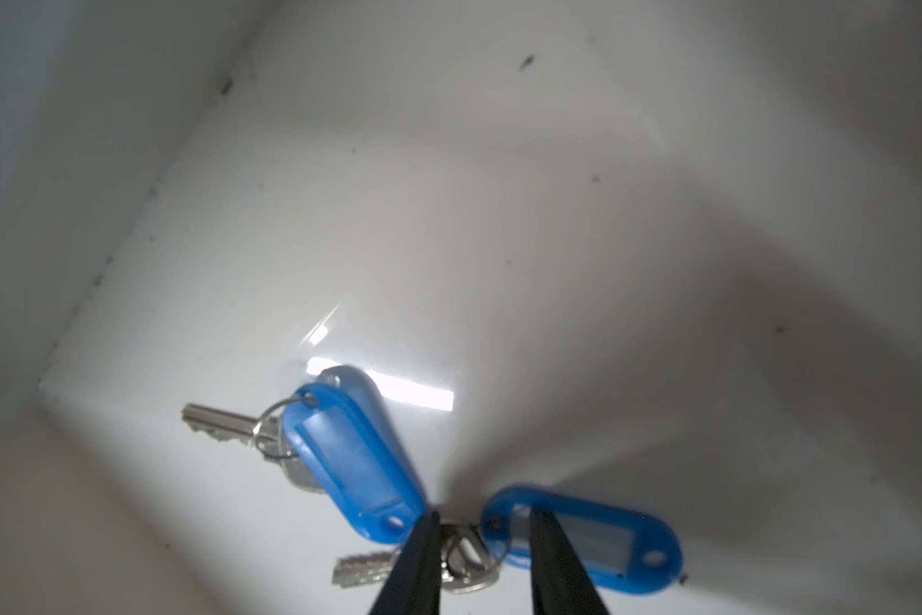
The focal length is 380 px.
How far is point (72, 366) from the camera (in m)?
0.116
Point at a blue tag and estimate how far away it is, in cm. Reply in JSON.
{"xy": [627, 548], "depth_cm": 9.1}
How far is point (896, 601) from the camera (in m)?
0.082
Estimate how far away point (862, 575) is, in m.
0.082
